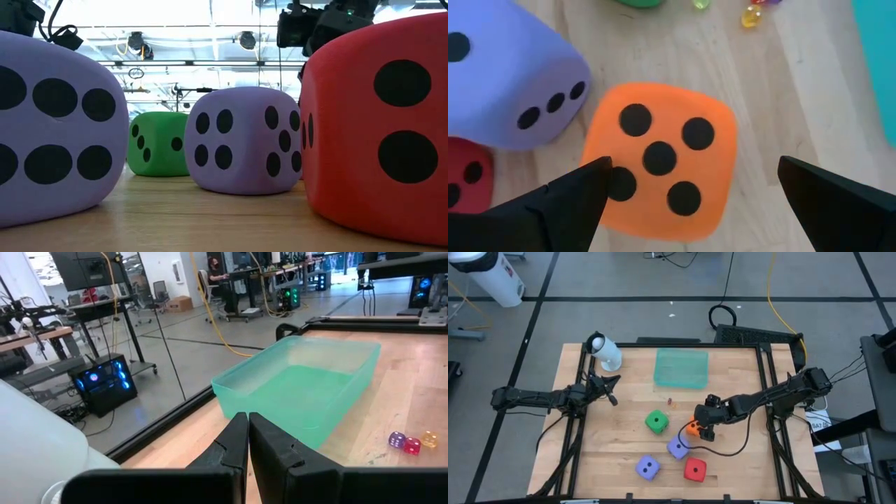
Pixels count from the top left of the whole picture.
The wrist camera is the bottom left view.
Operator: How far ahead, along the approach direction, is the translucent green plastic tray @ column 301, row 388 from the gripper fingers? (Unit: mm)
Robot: I'd say 295 millimetres.
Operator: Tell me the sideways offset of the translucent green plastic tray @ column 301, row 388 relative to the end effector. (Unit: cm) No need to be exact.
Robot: It comes to 13 centimetres right.
